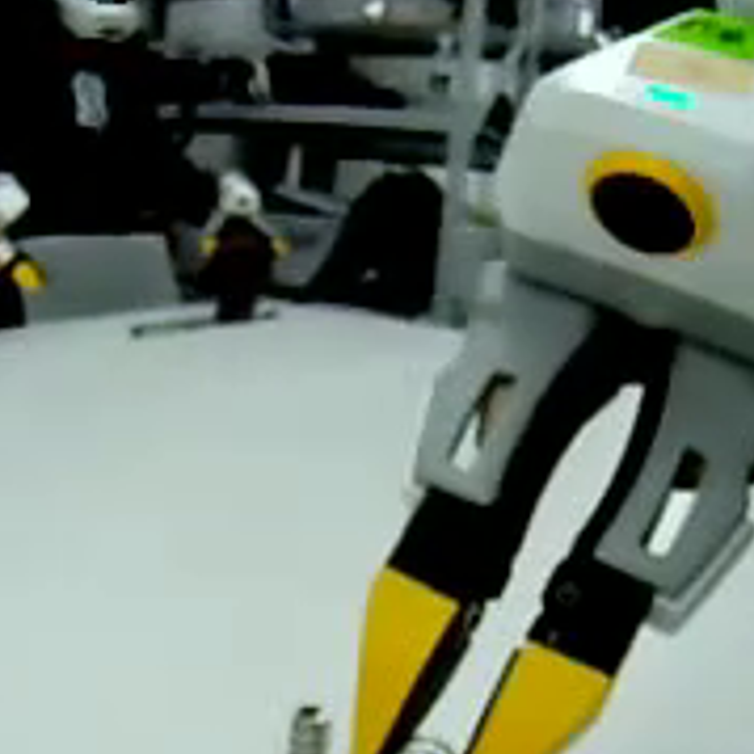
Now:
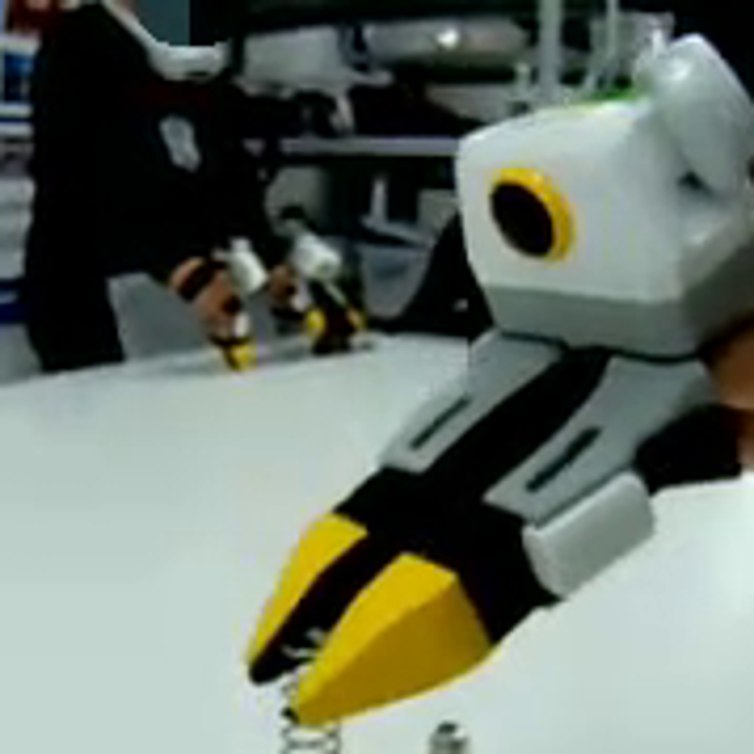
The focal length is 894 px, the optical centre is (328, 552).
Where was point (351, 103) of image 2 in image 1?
[269, 70]
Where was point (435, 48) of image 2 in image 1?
[361, 18]
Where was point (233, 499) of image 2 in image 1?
[124, 467]
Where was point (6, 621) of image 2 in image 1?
out of view
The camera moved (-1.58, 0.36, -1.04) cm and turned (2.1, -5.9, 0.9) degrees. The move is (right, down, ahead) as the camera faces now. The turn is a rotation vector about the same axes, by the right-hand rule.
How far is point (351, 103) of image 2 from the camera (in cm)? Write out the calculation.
Same point in image 1: (269, 70)
Lens distortion: too large to triangulate
Estimated depth ≈ 231.8 cm
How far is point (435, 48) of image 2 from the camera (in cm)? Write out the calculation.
Same point in image 1: (361, 18)
Lens distortion: too large to triangulate
Estimated depth ≈ 318.5 cm
